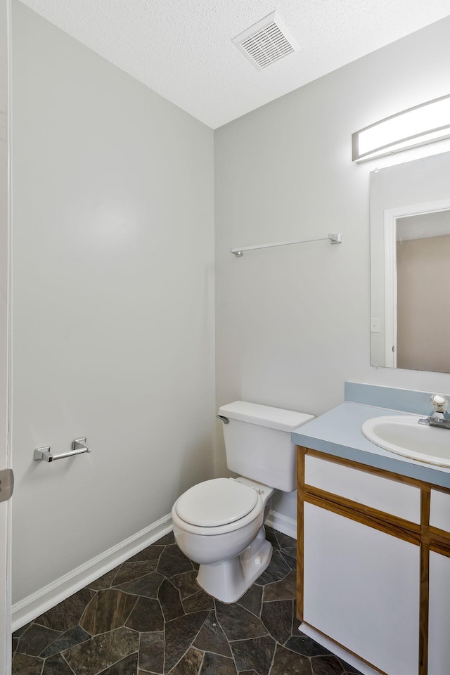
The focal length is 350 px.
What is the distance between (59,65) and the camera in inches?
62.1

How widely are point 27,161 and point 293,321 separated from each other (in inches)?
59.4

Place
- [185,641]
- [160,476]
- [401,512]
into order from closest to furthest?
[401,512], [185,641], [160,476]

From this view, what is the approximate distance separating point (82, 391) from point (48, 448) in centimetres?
29

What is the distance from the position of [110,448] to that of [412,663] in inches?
58.1

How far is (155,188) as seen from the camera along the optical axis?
202cm

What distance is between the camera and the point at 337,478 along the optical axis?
1.28 metres

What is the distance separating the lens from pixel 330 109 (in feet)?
6.02

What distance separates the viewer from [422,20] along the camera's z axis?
1.49 metres

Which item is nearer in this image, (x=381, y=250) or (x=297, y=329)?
(x=381, y=250)

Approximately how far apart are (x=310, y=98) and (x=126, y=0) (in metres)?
1.01

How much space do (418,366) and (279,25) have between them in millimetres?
1629

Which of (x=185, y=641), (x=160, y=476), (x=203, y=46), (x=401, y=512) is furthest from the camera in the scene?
(x=160, y=476)

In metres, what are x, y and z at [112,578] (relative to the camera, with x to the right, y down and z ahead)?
(-0.56, 1.21, 1.75)

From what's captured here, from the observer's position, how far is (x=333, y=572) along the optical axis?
130cm

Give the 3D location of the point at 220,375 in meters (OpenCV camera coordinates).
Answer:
(-0.03, 0.27, 2.45)

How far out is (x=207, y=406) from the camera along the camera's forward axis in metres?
2.43

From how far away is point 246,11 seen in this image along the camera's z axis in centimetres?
146

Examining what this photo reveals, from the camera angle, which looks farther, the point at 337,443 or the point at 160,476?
the point at 160,476

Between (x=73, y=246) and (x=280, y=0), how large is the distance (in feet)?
4.43

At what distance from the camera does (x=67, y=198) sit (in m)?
1.62

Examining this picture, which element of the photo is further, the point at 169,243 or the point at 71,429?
the point at 169,243

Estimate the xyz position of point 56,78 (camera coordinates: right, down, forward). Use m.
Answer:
(-0.76, -1.17, 1.57)
